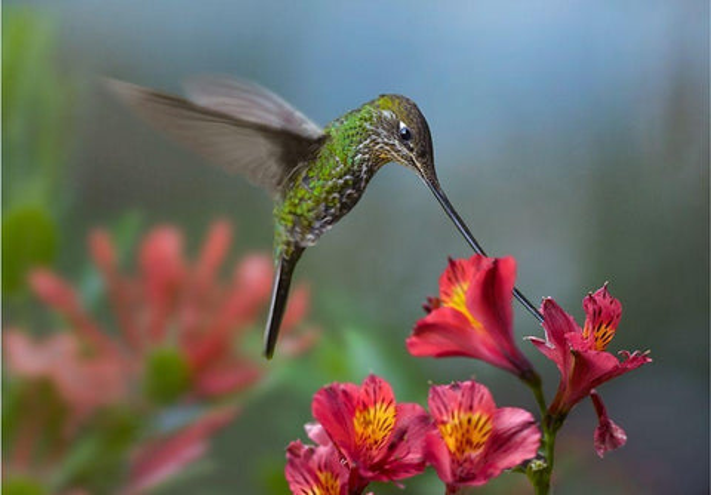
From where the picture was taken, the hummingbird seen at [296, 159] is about 616 millimetres away.
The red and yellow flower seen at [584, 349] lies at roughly 475 millimetres from the camera.
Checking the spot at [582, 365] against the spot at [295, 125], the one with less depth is the spot at [582, 365].
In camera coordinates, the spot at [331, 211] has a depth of 582 millimetres.
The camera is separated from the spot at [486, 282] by 486 millimetres.
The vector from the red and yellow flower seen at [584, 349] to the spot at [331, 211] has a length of 143 millimetres.
